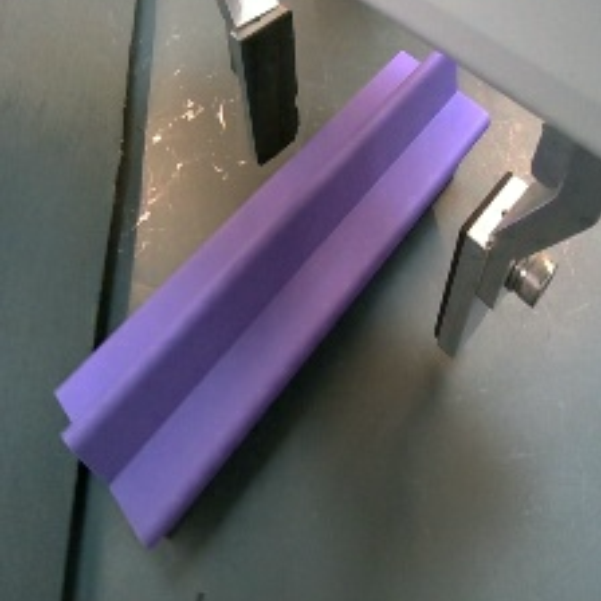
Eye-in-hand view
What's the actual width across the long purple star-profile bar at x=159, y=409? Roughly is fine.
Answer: 4 cm.
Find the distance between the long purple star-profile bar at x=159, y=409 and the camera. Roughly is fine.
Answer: 11 cm.
